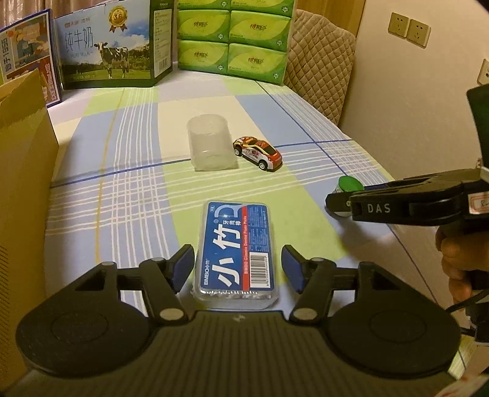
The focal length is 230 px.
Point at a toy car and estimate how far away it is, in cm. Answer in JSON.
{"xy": [260, 152], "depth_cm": 26.4}
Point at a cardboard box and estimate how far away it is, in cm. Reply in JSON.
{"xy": [112, 43], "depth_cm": 33.7}
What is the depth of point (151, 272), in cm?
8.5
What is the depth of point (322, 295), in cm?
6.9
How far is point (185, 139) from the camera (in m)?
0.297
